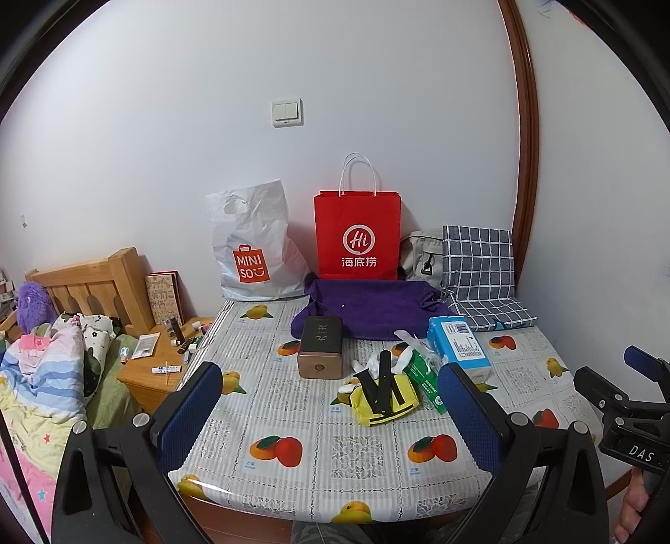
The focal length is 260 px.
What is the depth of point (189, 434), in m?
0.071
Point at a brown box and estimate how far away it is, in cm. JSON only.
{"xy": [320, 354], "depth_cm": 44.9}
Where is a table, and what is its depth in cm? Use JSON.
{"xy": [335, 465], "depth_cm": 32.0}
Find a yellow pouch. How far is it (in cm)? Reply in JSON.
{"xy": [408, 392], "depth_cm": 39.0}
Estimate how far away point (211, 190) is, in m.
0.723
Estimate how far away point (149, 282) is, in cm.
84.3
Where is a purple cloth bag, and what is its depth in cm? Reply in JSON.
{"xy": [369, 308], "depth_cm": 67.2}
